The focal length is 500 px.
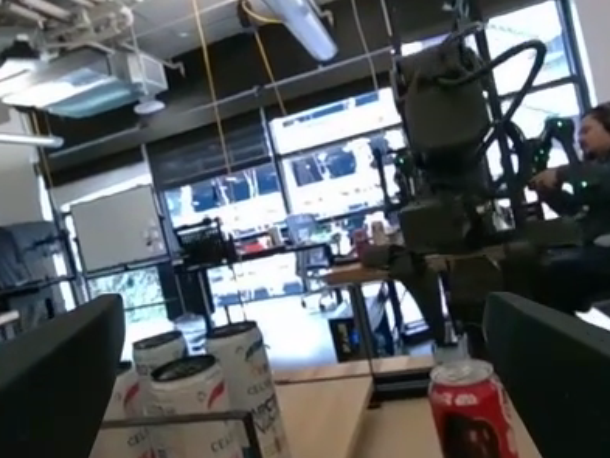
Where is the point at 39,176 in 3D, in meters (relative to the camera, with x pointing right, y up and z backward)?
(-2.821, 0.562, -5.079)

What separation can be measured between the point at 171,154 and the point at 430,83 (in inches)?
194.68

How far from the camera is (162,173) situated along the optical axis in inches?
199.34

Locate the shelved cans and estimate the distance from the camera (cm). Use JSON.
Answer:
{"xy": [199, 409], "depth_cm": 36.8}

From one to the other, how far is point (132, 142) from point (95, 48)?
1074mm

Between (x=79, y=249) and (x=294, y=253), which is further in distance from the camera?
(x=79, y=249)

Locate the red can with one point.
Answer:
(477, 433)

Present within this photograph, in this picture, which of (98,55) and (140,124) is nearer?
(98,55)

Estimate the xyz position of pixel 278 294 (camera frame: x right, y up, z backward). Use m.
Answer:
(-0.233, -0.549, -4.243)

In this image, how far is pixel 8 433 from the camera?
6.4cm

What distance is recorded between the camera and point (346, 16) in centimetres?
464.4

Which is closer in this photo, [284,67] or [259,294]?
[259,294]

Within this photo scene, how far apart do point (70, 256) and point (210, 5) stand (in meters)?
2.799

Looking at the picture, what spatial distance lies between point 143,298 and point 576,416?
4800 millimetres

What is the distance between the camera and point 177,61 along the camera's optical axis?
16.716 ft

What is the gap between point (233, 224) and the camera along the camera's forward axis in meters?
4.922

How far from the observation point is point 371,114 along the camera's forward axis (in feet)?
15.303

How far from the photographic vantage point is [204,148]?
4994 millimetres

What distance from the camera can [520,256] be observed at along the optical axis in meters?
0.419
